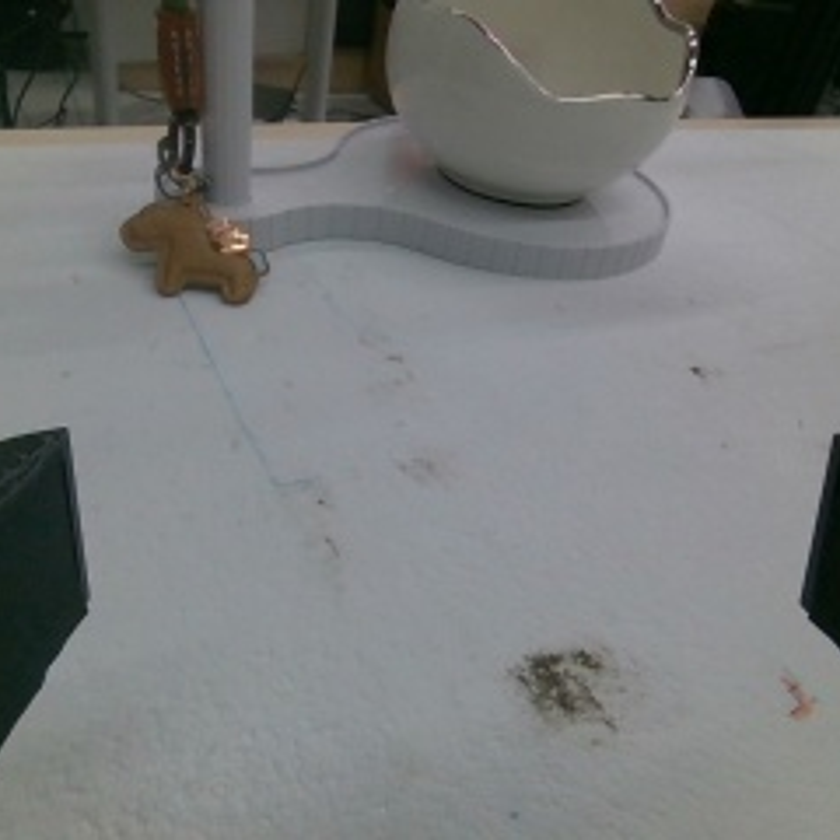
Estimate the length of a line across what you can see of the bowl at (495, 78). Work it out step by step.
Actual span ≈ 12.1 cm
Opposite edges: (397, 103), (684, 103)
Span in the image = 684 − 397 = 287 px
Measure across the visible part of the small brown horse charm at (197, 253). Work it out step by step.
Actual span ≈ 3.8 cm
Opposite edges: (154, 285), (233, 228)
Span in the image = √((233 − 154)² + (285 − 228)²) = 97 px
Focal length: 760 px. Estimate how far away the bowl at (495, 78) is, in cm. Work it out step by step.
Distance from the camera = focal length × actual span ÷ span in the image = 760 × 12.1 ÷ 287 = 32.0 cm
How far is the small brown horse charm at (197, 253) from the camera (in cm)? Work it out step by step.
Distance from the camera = focal length × actual span ÷ span in the image = 760 × 3.8 ÷ 97 = 29.8 cm
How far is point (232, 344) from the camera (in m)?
0.26
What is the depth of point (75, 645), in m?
0.16
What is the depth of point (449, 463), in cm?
22.4
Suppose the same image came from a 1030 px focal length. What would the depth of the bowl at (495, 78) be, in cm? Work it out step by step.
Distance from the camera = focal length × actual span ÷ span in the image = 1030 × 12.1 ÷ 287 = 43.4 cm
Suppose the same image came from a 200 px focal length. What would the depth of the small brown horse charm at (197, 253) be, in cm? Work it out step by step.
Distance from the camera = focal length × actual span ÷ span in the image = 200 × 3.8 ÷ 97 = 7.8 cm
